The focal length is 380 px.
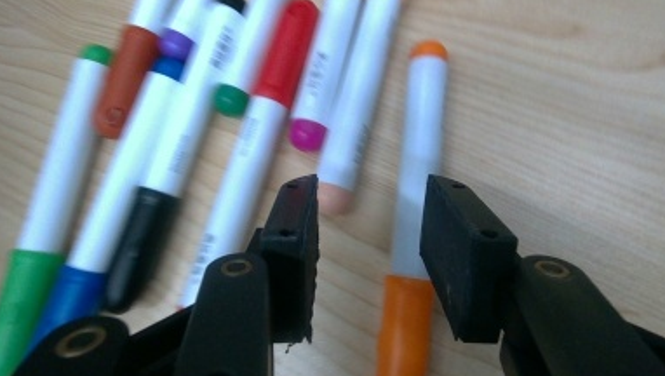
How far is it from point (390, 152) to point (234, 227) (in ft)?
0.218

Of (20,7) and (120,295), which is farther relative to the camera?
(20,7)

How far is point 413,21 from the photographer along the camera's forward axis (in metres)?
0.160

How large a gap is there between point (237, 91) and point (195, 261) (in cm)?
6.7

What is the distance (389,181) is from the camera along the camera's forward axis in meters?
0.147

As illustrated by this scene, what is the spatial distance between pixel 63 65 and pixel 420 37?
165mm

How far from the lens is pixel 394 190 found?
0.146 metres

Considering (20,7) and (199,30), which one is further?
(20,7)

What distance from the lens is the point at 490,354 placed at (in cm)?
13.0

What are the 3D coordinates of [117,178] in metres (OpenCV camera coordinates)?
(-0.082, -0.004, 0.144)

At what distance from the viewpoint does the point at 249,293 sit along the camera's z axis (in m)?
0.065

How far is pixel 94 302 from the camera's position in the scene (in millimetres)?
141

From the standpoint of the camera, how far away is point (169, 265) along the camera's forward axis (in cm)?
15.1

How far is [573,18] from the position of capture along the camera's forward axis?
152 mm

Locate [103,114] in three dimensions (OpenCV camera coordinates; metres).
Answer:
(-0.093, -0.030, 0.153)

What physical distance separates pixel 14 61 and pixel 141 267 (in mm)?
130

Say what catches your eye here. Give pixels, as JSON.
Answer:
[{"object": "orange marker", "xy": [416, 199]}]
